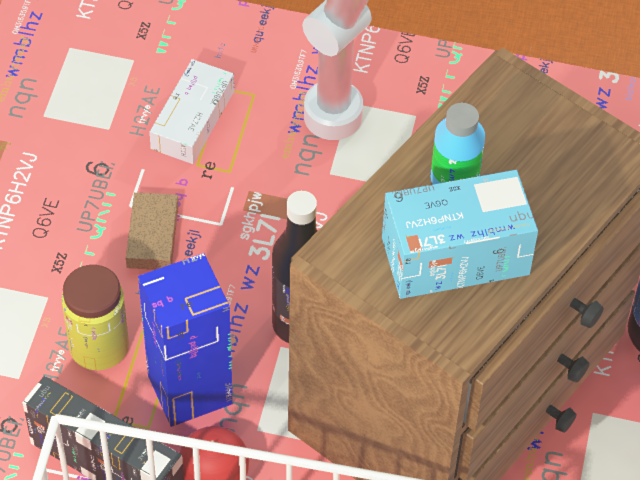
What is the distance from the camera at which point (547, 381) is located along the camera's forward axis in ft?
6.858

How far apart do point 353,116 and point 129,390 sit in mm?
426

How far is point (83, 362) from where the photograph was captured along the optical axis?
7.316ft

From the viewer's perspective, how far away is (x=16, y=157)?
7.872 ft

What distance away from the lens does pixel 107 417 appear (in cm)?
210.8

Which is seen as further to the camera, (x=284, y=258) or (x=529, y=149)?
(x=284, y=258)

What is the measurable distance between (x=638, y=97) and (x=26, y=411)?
83.6cm

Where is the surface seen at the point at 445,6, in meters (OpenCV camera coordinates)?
(0.218, -0.406, 3.596)

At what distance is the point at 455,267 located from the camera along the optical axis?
1892 mm

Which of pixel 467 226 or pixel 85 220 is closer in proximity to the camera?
pixel 467 226

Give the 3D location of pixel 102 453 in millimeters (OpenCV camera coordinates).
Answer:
(-221, 217, 2099)

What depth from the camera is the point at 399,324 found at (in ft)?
6.239

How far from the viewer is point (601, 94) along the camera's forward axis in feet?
8.097

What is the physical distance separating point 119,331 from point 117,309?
1.56 inches

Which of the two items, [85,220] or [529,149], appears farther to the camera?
[85,220]

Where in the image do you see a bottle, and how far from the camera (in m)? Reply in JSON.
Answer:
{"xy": [458, 145], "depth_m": 1.921}

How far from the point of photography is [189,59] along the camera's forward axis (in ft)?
8.152

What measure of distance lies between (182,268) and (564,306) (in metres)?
0.388
